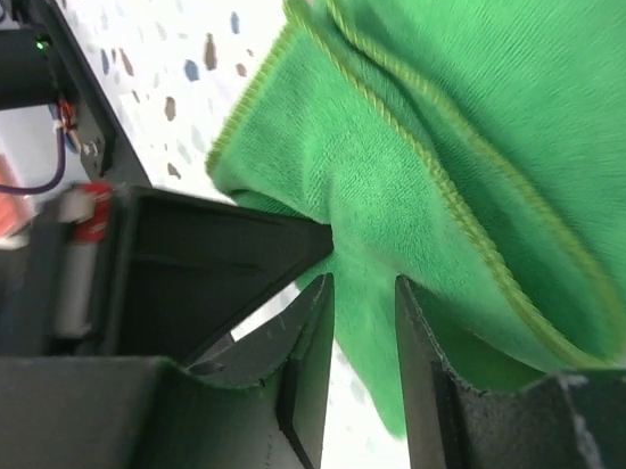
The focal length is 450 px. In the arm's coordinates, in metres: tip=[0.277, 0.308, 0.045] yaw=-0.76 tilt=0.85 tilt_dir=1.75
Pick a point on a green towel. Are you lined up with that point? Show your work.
Green towel: pixel (496, 122)
Where the gripper would land if lowered straight down: (389, 272)
Gap right in the image ≈ 0.030 m
Gap up in the image ≈ 0.054 m
Image right, in the arm's axes = (cos(yaw), sin(yaw)) = (cos(-0.76), sin(-0.76)) = (0.725, -0.689)
Image up, in the arm's axes = (-sin(yaw), cos(yaw)) = (0.689, 0.725)
Move = gap right * image right + gap up * image up = 0.030 * (0.725, -0.689) + 0.054 * (0.689, 0.725) = (0.059, 0.018) m
New position = tip + move = (0.277, 0.308) + (0.059, 0.018) = (0.336, 0.326) m
Distance to move = sqrt(0.059^2 + 0.018^2) = 0.062 m
Lined up (within 0.02 m)? 0.062 >= 0.02, so no
